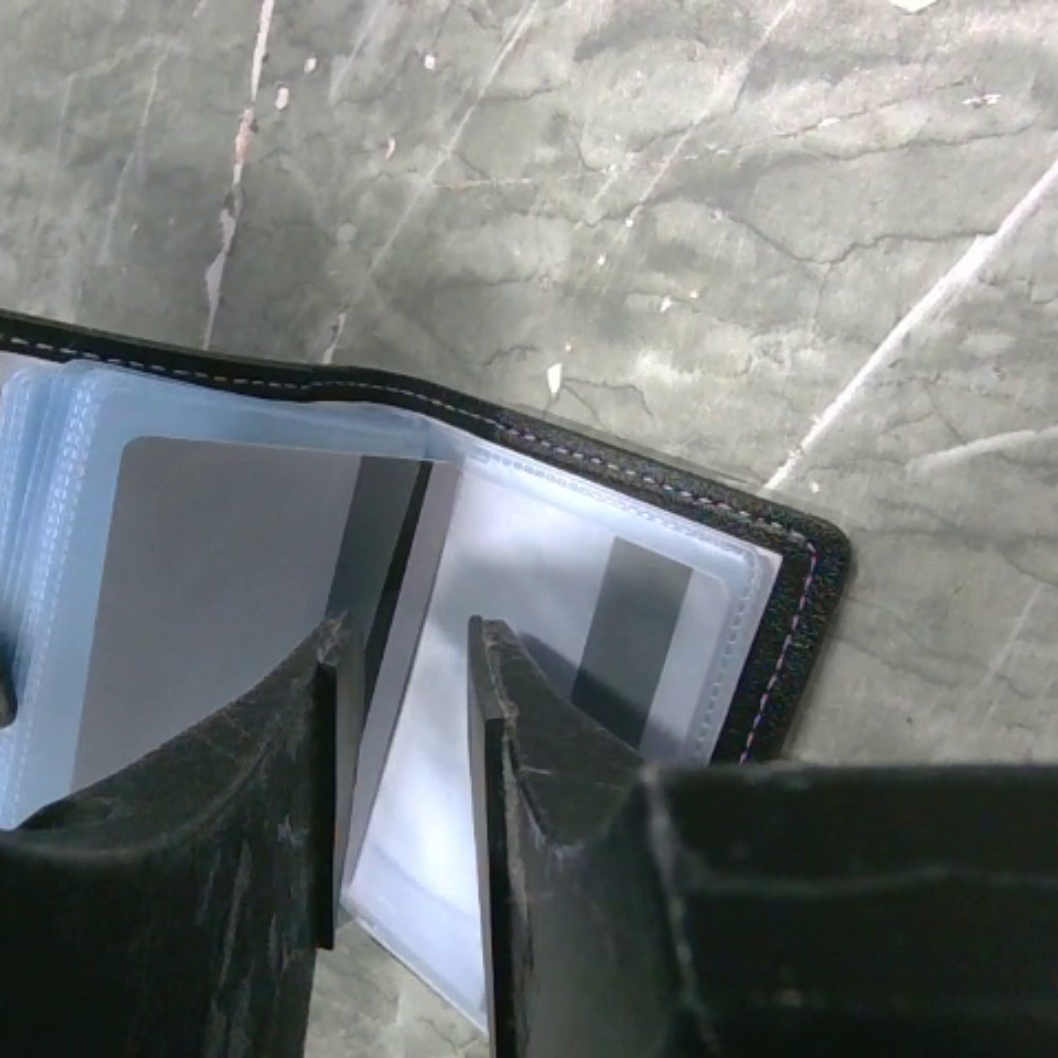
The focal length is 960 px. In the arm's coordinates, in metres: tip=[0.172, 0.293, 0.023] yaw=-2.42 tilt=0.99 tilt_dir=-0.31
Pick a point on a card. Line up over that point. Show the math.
Card: pixel (214, 569)
Where the gripper would land: (482, 627)
Offset right in the picture ≈ -0.024 m
Offset up in the picture ≈ 0.012 m
Picture right, in the arm's axes = (cos(yaw), sin(yaw)) = (cos(-2.42), sin(-2.42)) = (-0.751, -0.661)
Picture up, in the arm's axes = (-sin(yaw), cos(yaw)) = (0.661, -0.751)
Move = offset right × picture right + offset up × picture up = -0.024 × (-0.751, -0.661) + 0.012 × (0.661, -0.751) = (0.026, 0.007) m
Goal = tip + move = (0.172, 0.293) + (0.026, 0.007) = (0.198, 0.300) m
Length of the move = √(0.026² + 0.007²) = 0.027 m
Lined up before moving (within 0.02 m)? 0.027 ≥ 0.02, so no
